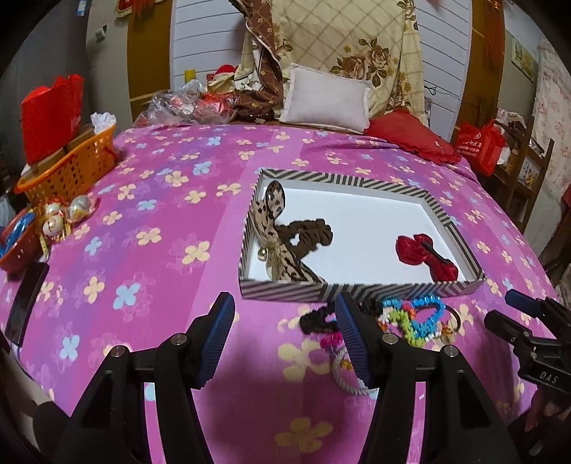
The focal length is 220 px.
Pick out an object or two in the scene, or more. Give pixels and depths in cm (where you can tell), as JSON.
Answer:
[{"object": "dark phone", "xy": [27, 303]}, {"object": "black scrunchie", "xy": [314, 318], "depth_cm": 19.6}, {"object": "brown scrunchie", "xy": [309, 234], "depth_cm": 26.7}, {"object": "red bow clip", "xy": [427, 255], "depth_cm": 26.4}, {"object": "red bag", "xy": [50, 111]}, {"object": "striped shallow box", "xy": [357, 290], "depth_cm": 20.1}]

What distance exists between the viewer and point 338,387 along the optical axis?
158 mm

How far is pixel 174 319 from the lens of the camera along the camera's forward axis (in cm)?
19.3

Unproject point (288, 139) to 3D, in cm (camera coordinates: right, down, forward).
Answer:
(0.8, -28.0, 56.7)

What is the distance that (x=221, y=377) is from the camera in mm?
158

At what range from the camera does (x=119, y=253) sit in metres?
0.244

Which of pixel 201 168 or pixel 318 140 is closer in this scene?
pixel 201 168

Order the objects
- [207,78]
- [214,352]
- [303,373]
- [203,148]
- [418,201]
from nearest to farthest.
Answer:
[214,352] → [303,373] → [418,201] → [203,148] → [207,78]

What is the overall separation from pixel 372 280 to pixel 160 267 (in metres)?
0.258

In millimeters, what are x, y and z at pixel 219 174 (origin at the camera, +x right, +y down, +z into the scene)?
(-131, -129, 405)

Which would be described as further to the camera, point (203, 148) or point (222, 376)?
point (203, 148)

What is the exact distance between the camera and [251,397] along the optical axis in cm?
14.7

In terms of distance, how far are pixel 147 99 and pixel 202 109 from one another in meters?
0.612

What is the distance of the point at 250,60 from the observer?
2.570 feet

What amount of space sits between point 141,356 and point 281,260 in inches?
7.11

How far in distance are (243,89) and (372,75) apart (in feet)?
2.133

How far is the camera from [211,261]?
25.2cm

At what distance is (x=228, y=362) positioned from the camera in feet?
0.555
